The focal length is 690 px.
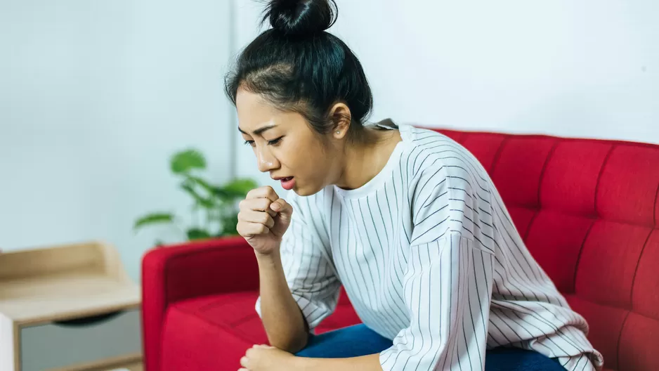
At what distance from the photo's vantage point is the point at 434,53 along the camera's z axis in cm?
225

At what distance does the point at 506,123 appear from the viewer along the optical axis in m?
2.04

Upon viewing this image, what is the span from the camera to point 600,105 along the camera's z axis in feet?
5.75

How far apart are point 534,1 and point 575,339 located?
1076 millimetres

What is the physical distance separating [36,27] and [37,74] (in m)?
0.19

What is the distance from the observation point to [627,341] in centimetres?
135

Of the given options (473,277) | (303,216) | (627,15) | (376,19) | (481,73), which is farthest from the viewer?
(376,19)

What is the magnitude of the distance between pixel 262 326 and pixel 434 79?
1.06 metres

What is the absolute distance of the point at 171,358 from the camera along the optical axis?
1780mm

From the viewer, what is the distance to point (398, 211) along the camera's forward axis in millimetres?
1168

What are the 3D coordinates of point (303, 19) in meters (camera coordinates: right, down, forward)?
(-0.04, -0.27, 1.10)

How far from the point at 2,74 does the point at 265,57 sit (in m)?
1.98

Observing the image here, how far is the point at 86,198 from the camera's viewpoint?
2957 millimetres

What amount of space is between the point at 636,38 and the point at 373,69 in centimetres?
102

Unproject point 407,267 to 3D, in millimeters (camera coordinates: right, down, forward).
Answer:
(128, 135, 1132)

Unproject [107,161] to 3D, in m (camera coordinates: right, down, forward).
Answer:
(-0.97, -0.10, 2.98)

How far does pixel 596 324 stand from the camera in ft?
4.66

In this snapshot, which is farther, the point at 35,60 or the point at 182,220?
the point at 182,220

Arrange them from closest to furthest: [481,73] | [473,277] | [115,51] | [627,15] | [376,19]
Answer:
[473,277], [627,15], [481,73], [376,19], [115,51]

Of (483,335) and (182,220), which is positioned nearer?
(483,335)

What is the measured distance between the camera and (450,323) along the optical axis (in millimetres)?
1018

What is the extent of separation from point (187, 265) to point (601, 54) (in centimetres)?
121

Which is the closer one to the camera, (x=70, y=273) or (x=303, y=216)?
(x=303, y=216)
